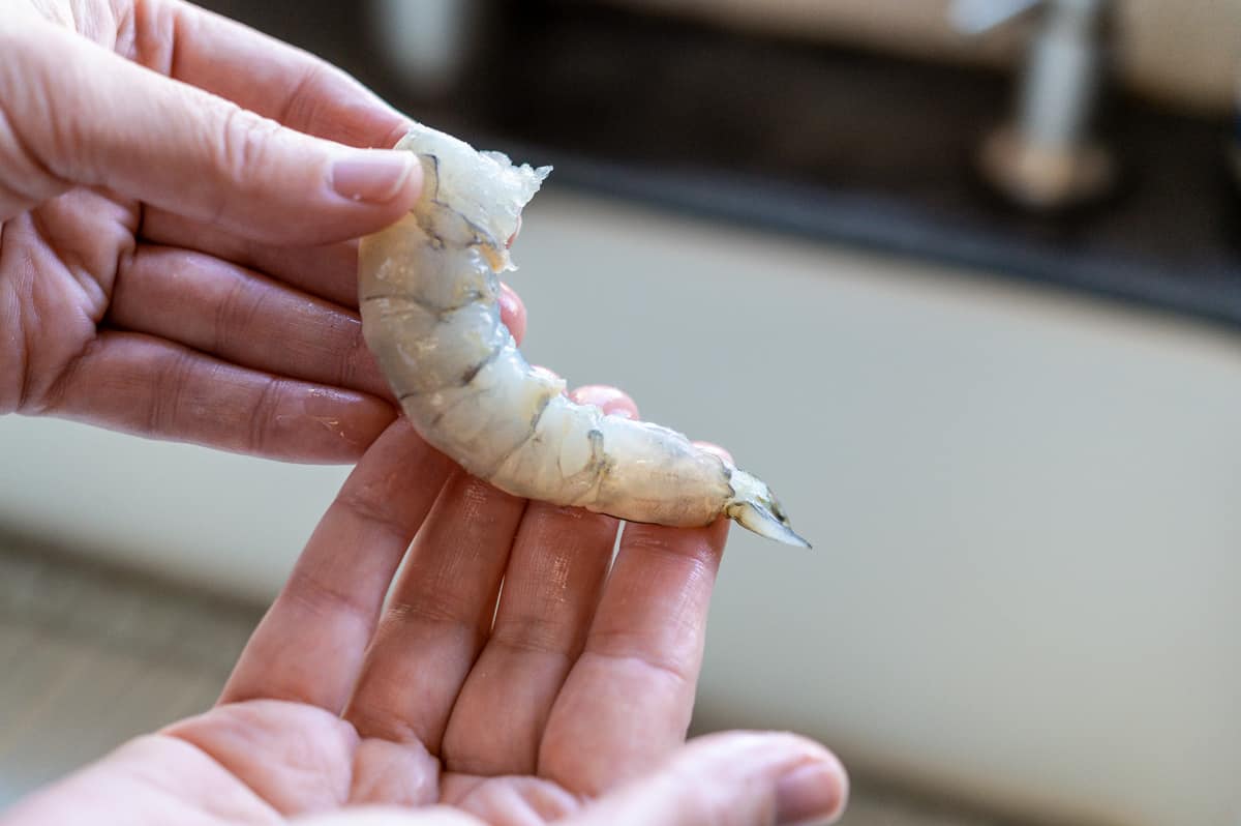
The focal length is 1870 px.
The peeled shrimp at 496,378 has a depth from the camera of 34 centimetres.
